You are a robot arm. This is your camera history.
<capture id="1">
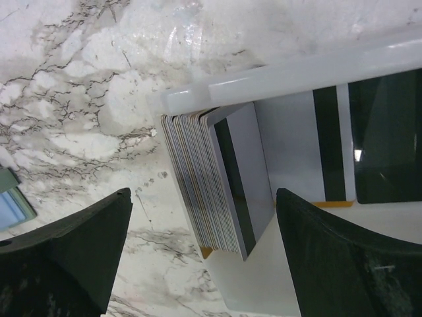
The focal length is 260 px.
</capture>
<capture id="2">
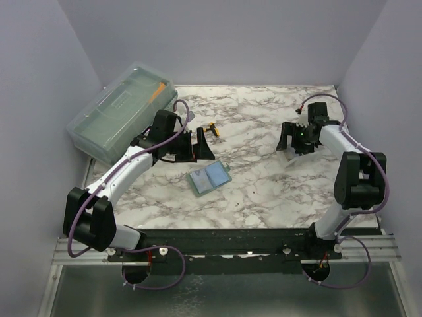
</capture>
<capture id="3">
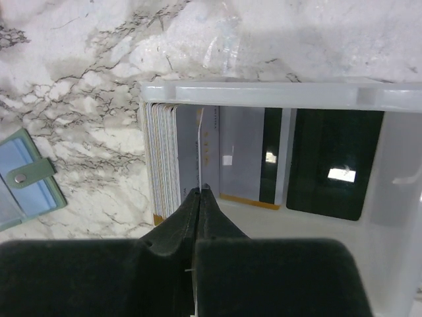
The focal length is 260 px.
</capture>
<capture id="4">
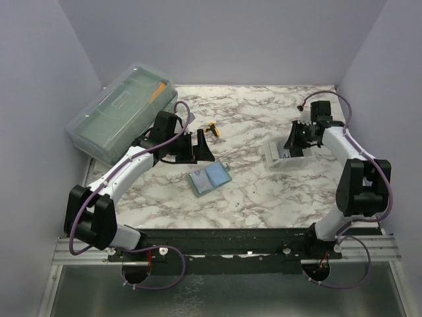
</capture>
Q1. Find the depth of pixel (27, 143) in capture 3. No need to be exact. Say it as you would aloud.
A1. twelve inches

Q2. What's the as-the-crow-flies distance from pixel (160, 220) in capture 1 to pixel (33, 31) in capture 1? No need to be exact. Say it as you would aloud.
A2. seven inches

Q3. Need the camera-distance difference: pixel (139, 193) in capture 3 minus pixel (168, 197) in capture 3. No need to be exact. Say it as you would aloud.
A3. three inches

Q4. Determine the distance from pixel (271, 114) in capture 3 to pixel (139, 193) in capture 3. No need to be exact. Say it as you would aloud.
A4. six inches

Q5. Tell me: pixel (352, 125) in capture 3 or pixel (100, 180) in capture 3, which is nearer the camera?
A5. pixel (352, 125) in capture 3

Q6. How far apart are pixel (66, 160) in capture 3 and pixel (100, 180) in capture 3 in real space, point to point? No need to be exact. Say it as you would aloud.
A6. two inches

